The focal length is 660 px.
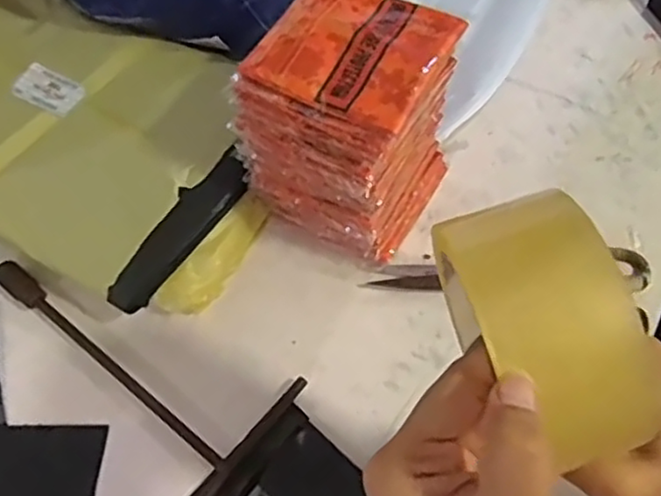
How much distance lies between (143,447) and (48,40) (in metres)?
0.418

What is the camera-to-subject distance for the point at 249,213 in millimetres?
646

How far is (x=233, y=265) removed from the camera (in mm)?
642

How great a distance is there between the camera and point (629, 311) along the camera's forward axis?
0.654 feet

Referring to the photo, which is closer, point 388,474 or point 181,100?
point 388,474

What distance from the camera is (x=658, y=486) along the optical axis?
0.257 metres

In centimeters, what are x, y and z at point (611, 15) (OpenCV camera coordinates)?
(33.2, -27.4, 74.0)

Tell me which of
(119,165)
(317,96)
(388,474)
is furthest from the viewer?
(119,165)

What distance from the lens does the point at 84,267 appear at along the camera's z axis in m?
0.595

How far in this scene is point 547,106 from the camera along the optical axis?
2.254ft

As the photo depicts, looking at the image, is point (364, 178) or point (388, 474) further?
point (364, 178)

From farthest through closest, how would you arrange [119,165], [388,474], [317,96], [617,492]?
[119,165] → [317,96] → [617,492] → [388,474]

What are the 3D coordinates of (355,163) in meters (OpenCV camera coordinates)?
(0.020, -0.062, 0.476)

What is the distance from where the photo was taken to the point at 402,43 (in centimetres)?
48.3

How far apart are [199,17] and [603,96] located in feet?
1.408

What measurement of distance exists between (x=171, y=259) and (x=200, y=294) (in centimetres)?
5.1

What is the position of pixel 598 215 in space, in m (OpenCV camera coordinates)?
(0.267, -0.033, 0.632)

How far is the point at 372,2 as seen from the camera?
1.671 feet

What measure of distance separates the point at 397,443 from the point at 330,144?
0.982ft

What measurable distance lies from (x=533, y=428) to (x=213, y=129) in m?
0.508

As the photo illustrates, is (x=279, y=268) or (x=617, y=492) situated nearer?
(x=617, y=492)

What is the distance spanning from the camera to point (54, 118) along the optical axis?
0.672 meters

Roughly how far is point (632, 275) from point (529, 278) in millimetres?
440
